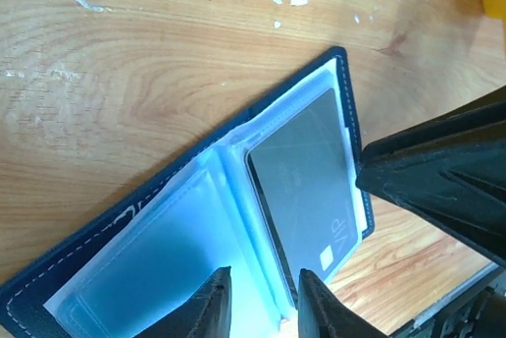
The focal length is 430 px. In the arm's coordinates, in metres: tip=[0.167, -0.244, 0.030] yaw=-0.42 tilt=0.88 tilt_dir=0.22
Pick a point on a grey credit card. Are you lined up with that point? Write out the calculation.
Grey credit card: at (298, 165)
Where the gripper would land if lowered straight down: (226, 256)
Error right in the picture ≈ 0.036 m
Error up in the picture ≈ 0.030 m
Picture right, in the arm's axes = (cos(yaw), sin(yaw)) = (cos(-0.42), sin(-0.42)) = (0.913, -0.408)
Picture up, in the arm's axes = (-sin(yaw), cos(yaw)) = (0.408, 0.913)
Move = error right · picture right + error up · picture up = 0.036 · (0.913, -0.408) + 0.030 · (0.408, 0.913) = (0.045, 0.013) m
Goal = tip + move = (0.167, -0.244) + (0.045, 0.013) = (0.212, -0.231) m
Length of the move = √(0.045² + 0.013²) = 0.047 m
Lined up (within 0.02 m)? 0.047 ≥ 0.02, so no
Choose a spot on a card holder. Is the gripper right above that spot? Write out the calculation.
Card holder: at (191, 226)
Where the gripper would land if lowered straight down: (226, 256)
Error right in the picture ≈ -0.015 m
Error up in the picture ≈ 0.016 m
Picture right, in the arm's axes = (cos(yaw), sin(yaw)) = (cos(-0.42), sin(-0.42)) = (0.913, -0.408)
Picture up, in the arm's axes = (-sin(yaw), cos(yaw)) = (0.408, 0.913)
Move = error right · picture right + error up · picture up = -0.015 · (0.913, -0.408) + 0.016 · (0.408, 0.913) = (-0.007, 0.021) m
Goal = tip + move = (0.167, -0.244) + (-0.007, 0.021) = (0.160, -0.223) m
Length of the move = √((-0.007)² + 0.021²) = 0.022 m
Lined up (within 0.02 m)? 0.022 ≥ 0.02, so no
